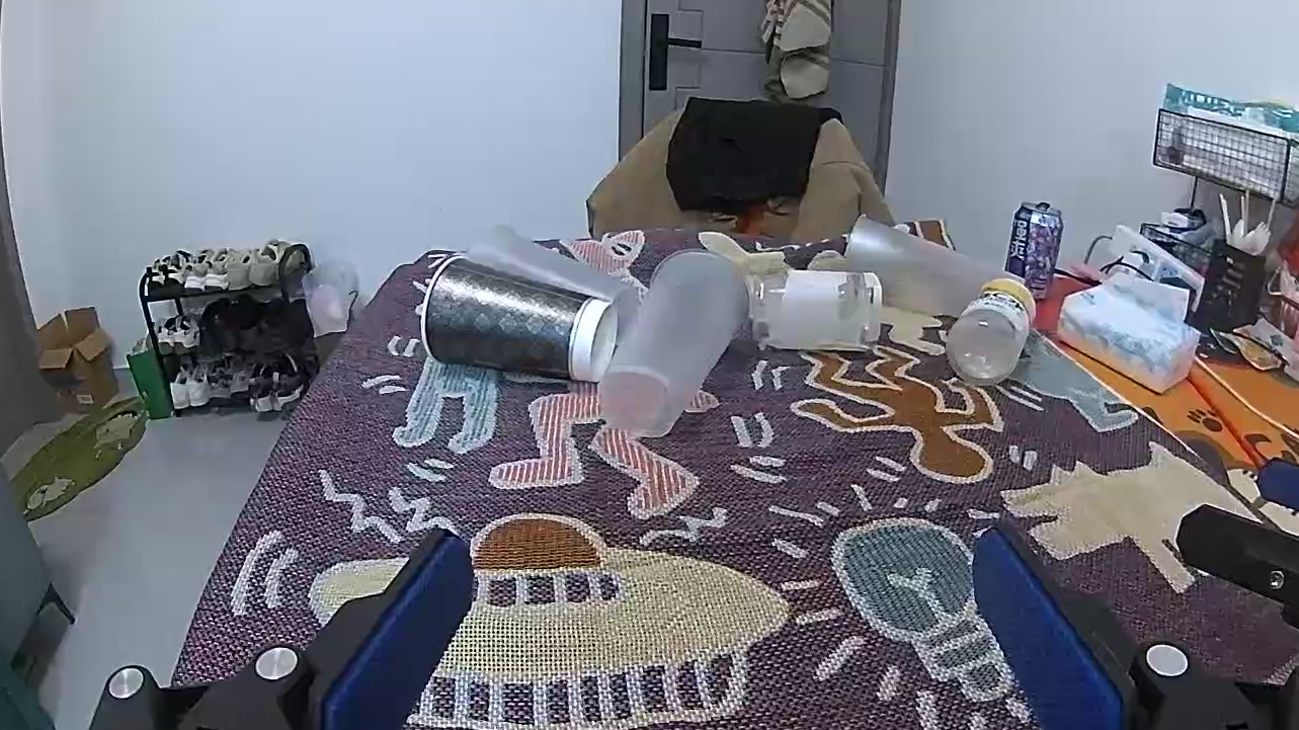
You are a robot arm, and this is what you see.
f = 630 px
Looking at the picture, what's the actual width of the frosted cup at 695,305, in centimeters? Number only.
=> 6.5
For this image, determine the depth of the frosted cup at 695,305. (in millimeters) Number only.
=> 461
